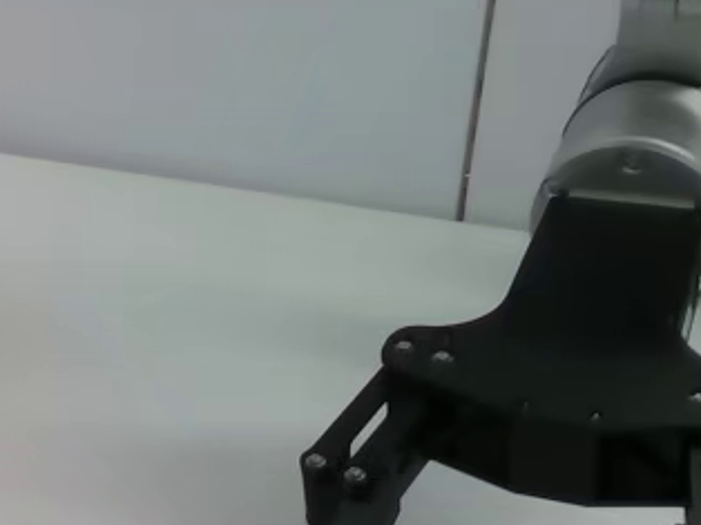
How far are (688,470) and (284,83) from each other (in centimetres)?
57.9

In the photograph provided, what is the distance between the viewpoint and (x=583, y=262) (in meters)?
0.362

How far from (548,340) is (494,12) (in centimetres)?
49.7

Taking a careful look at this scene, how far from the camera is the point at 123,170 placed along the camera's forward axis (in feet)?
2.958

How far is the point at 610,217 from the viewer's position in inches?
14.41

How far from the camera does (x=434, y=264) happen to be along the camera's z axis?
772 mm

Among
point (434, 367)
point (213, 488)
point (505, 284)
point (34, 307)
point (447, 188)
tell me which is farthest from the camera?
point (447, 188)

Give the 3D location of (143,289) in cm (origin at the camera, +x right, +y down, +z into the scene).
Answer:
(-10.5, 1.4, 68.8)

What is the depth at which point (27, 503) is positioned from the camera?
47.4cm

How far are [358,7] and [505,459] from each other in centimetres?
54.5

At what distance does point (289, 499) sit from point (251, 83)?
421 millimetres

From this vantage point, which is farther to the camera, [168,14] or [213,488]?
[168,14]

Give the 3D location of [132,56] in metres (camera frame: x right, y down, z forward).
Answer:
(-0.141, -0.133, 0.877)

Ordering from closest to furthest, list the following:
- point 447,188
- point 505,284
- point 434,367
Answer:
point 434,367 → point 505,284 → point 447,188

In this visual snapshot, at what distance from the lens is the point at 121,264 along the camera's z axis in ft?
2.355

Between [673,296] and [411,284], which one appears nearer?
[673,296]

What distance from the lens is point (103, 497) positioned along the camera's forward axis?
0.485m

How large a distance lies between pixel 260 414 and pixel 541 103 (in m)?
0.347

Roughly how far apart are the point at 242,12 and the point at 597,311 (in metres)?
0.542

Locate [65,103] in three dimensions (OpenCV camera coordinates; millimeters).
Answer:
(-188, -105, 896)

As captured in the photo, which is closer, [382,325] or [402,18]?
[382,325]

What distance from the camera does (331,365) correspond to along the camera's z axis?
2.032 feet

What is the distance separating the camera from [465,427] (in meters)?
0.337
